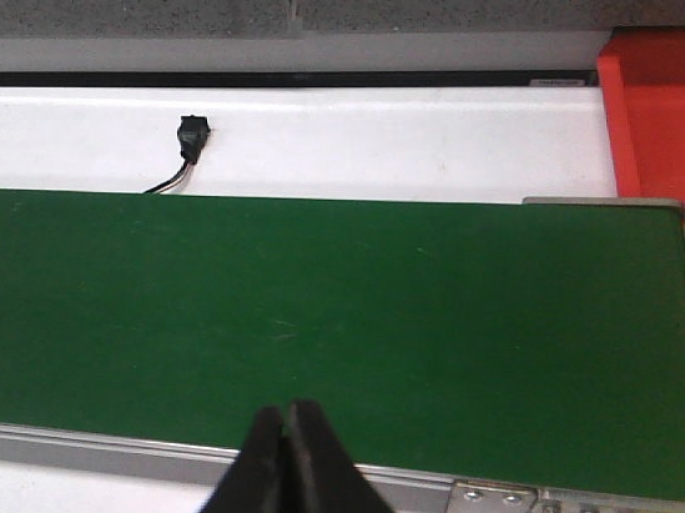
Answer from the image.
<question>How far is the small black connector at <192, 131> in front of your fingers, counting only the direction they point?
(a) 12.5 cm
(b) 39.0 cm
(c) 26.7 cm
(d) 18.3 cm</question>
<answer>b</answer>
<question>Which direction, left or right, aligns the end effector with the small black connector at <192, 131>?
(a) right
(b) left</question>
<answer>b</answer>
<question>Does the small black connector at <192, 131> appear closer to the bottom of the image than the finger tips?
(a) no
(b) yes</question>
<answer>a</answer>
